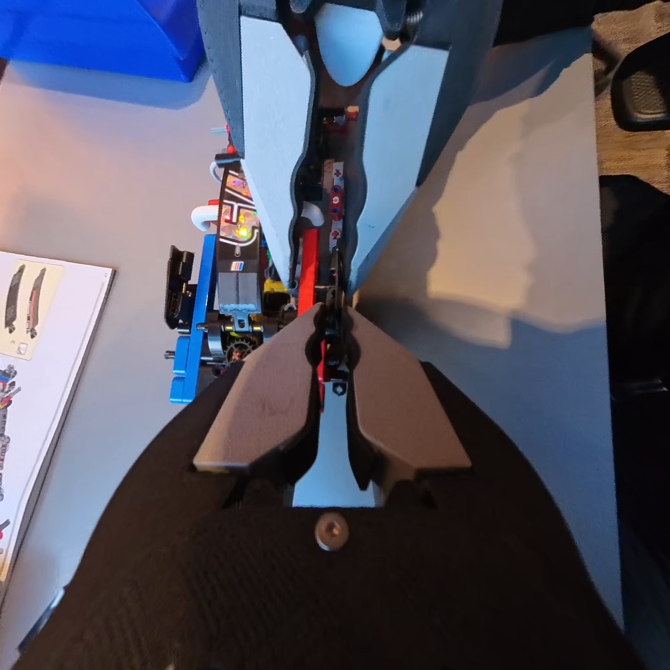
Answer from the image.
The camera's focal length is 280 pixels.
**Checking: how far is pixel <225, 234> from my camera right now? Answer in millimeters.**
~152 mm

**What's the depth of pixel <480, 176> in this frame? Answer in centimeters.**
~20.2 cm

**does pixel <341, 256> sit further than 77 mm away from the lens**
yes

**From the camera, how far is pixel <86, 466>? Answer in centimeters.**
~21.1 cm

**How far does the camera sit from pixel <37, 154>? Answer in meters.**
~0.284 m

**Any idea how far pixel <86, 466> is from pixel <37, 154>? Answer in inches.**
~12.3 in

